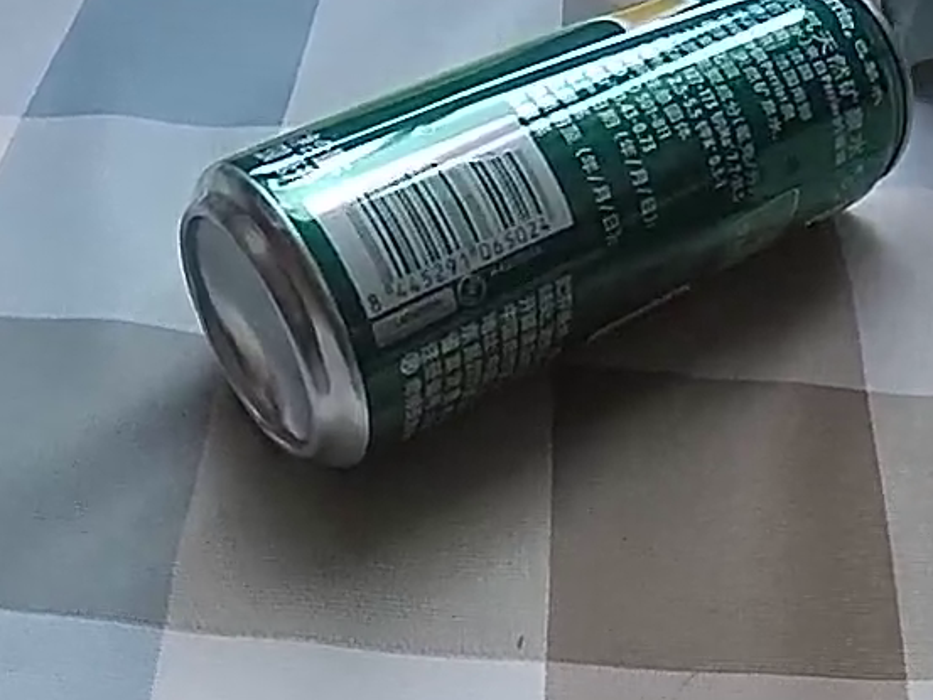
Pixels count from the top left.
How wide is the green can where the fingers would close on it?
5.0 centimeters
